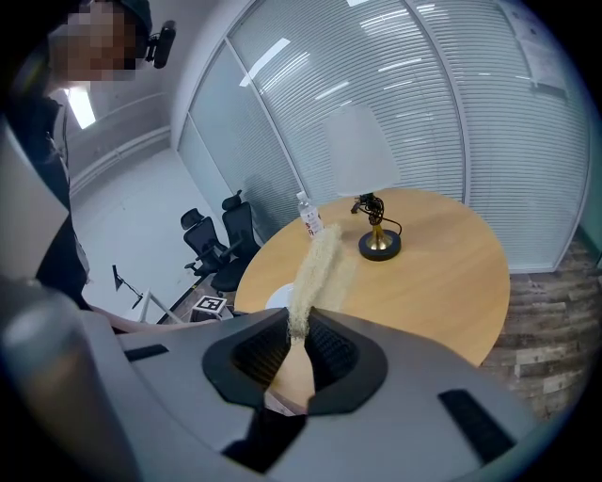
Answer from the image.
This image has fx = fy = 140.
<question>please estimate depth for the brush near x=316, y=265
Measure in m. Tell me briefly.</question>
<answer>Looks like 0.113 m.</answer>
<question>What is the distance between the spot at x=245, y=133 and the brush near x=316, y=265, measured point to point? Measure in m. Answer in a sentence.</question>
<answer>I get 1.445 m.</answer>
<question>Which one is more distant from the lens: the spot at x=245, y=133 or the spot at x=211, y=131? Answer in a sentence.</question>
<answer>That would be the spot at x=211, y=131.</answer>
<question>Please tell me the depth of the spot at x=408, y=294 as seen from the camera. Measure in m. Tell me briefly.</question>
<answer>Roughly 0.268 m.</answer>
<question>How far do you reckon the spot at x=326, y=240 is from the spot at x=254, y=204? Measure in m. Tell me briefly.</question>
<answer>Approximately 1.712 m.</answer>
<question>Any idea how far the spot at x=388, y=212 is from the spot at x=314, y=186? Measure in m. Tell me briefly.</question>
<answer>approx 0.649 m</answer>
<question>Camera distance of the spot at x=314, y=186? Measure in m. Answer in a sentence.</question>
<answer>It's about 1.070 m away.</answer>
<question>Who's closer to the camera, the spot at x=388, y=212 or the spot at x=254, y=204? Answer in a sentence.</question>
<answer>The spot at x=388, y=212 is nearer.</answer>
